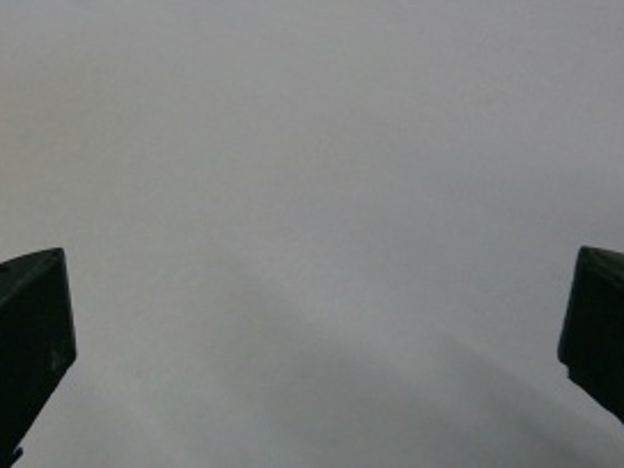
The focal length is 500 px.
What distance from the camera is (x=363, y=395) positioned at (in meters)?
0.12

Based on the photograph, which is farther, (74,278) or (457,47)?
(457,47)

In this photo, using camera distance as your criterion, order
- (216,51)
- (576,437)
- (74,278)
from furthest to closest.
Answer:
(216,51), (74,278), (576,437)

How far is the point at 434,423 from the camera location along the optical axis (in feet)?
0.39

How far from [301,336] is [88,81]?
16.8 centimetres

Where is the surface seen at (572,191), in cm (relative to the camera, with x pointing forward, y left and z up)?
(15.6, -7.8, 1.3)

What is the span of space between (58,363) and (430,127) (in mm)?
142

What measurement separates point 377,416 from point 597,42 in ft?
0.55

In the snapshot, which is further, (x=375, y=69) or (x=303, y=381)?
(x=375, y=69)

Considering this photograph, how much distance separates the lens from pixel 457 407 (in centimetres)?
12.0

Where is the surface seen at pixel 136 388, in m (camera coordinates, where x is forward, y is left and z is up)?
(0.131, 0.047, -0.042)

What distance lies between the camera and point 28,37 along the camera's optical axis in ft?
0.85

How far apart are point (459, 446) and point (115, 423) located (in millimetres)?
84

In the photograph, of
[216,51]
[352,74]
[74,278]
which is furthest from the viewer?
[216,51]

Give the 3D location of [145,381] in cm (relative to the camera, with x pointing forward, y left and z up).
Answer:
(13.2, 4.5, -4.0)

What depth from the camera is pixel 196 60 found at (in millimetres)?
224

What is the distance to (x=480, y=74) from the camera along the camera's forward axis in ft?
0.64

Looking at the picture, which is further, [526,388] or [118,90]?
[118,90]

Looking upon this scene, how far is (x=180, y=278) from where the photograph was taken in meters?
0.15

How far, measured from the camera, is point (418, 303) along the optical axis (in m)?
0.14

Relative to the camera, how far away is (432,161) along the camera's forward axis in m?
0.17

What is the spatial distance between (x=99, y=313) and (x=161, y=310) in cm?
2.0

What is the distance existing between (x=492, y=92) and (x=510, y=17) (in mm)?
52
